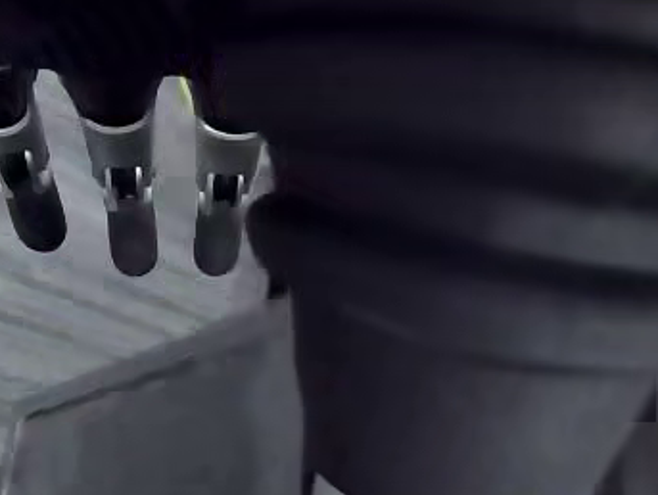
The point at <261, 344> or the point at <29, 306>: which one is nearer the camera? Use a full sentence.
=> From the camera's viewpoint, the closer of the point at <261, 344> and the point at <29, 306> is the point at <261, 344>.
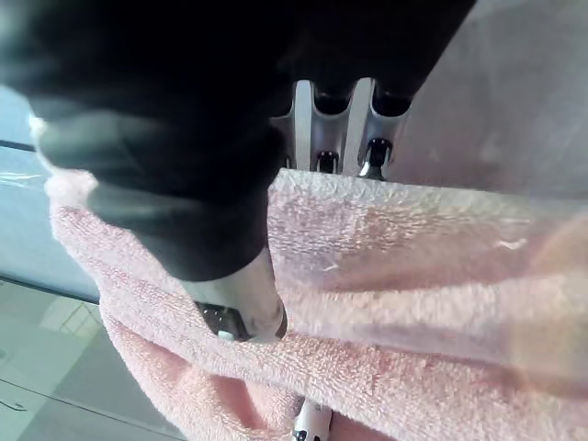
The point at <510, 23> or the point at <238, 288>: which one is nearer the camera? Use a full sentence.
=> From the camera's viewpoint, the closer of the point at <510, 23> and the point at <238, 288> is the point at <238, 288>.
